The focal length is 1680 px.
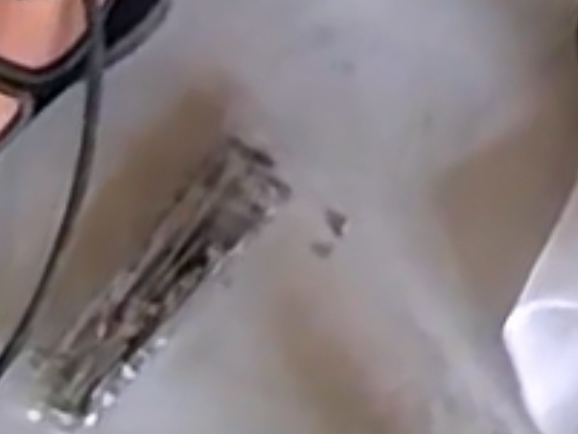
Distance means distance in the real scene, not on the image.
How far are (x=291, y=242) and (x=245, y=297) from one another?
0.130 ft

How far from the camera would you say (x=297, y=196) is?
871 millimetres

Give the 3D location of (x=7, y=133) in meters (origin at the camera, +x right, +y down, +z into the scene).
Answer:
(-0.141, -0.042, 0.836)

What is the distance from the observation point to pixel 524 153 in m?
0.892

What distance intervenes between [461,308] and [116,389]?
0.178 metres

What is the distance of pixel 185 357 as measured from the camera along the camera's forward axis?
2.710ft

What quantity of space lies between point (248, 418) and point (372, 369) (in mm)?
67

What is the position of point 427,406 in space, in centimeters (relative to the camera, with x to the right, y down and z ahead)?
(6.7, 9.3, 82.6)

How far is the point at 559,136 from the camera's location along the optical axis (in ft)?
2.944

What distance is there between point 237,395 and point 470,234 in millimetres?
148

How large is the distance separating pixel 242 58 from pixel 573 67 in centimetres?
17.8

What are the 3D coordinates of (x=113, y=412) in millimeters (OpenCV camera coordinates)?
(-84, 94, 806)

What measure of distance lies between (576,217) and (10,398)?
292 mm

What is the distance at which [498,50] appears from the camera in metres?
0.919

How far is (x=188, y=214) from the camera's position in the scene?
2.772 ft

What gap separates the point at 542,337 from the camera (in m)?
0.805

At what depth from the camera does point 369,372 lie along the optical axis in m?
0.838

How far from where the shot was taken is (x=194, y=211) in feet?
2.777
